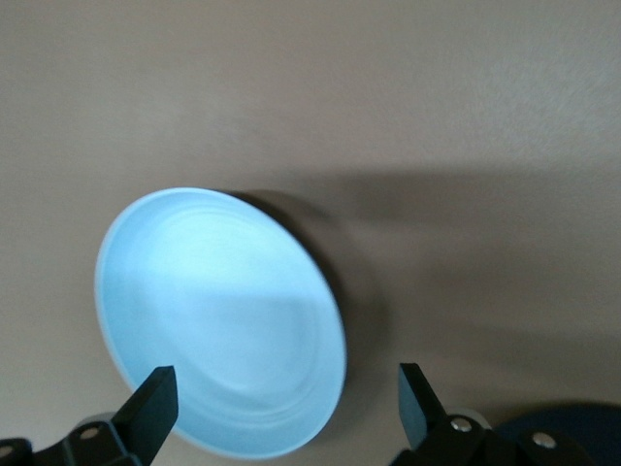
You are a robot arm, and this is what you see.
The approach depth from the fingertips to the blue plate at column 221, row 319 is about 0.12 m.
Relative to my fingers, the blue plate at column 221, row 319 is on my left.
